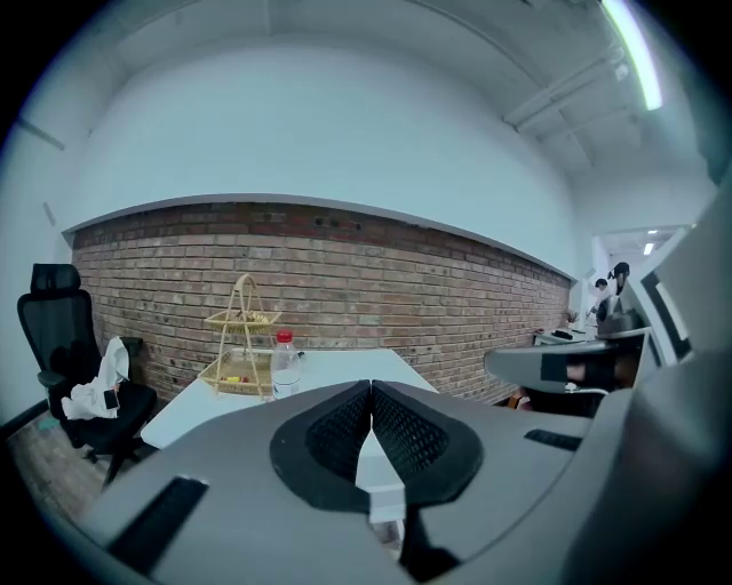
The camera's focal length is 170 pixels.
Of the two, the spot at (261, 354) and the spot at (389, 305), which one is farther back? spot at (389, 305)
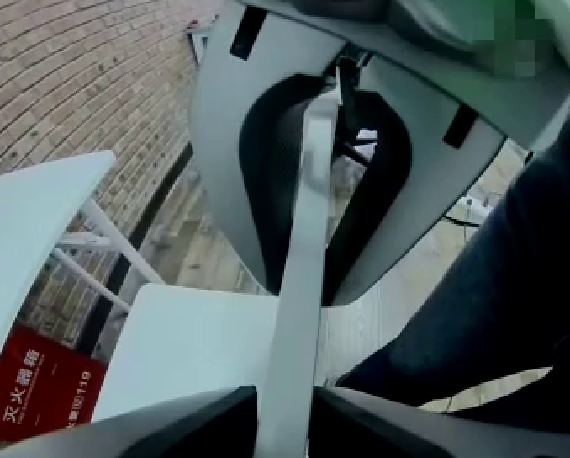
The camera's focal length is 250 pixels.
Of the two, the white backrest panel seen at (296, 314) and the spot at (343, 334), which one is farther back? spot at (343, 334)
